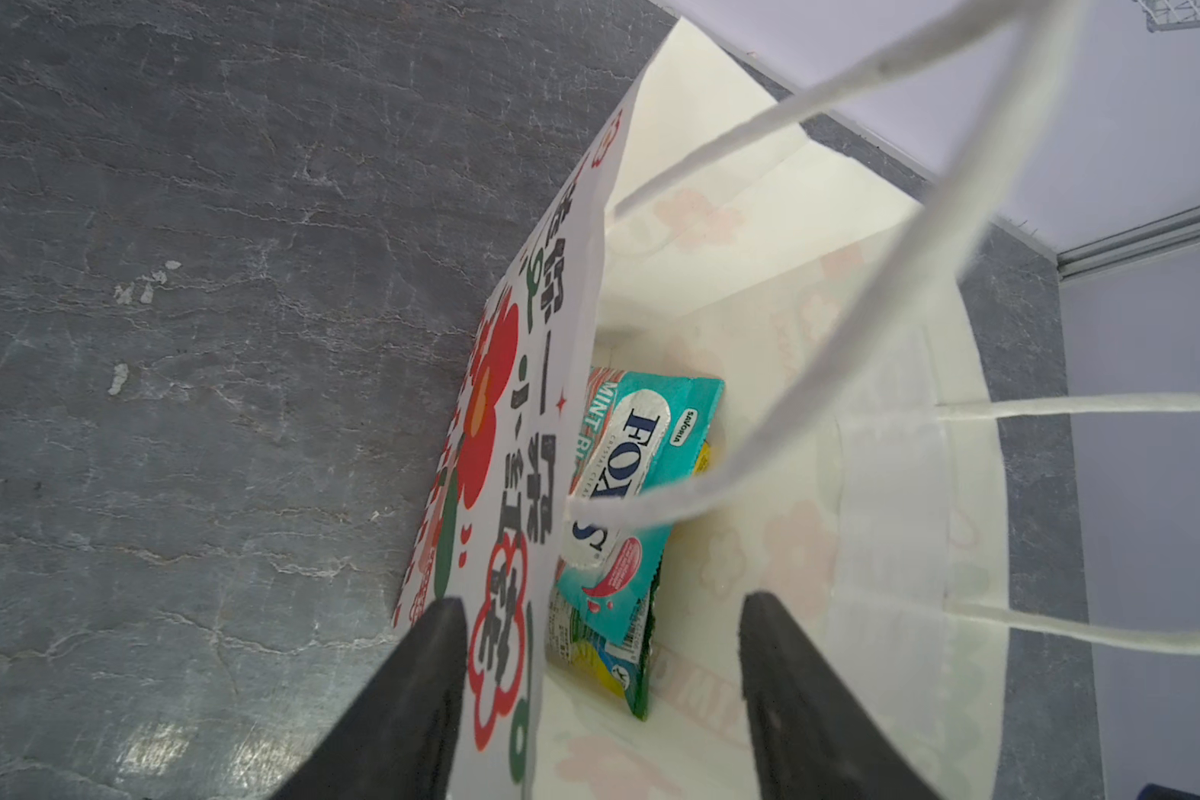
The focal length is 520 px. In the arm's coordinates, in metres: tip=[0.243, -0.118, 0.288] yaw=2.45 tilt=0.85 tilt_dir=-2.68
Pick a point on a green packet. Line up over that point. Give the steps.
Green packet: pixel (606, 668)
Going straight down, the gripper lands at: (519, 595)
Error right in the picture ≈ 0.084 m
Error up in the picture ≈ -0.054 m
Picture right, in the arm's axes = (cos(yaw), sin(yaw)) = (cos(2.45), sin(2.45)) = (-0.770, 0.638)
Picture up, in the arm's axes = (-sin(yaw), cos(yaw)) = (-0.638, -0.770)
Move = error right × picture right + error up × picture up = 0.084 × (-0.770, 0.638) + (-0.054) × (-0.638, -0.770) = (-0.030, 0.095) m
Goal = tip + move = (0.243, -0.118) + (-0.030, 0.095) = (0.213, -0.023) m
Length of the move = √((-0.030)² + 0.095²) = 0.100 m
Lined up before moving (within 0.02 m)? 0.100 ≥ 0.02, so no
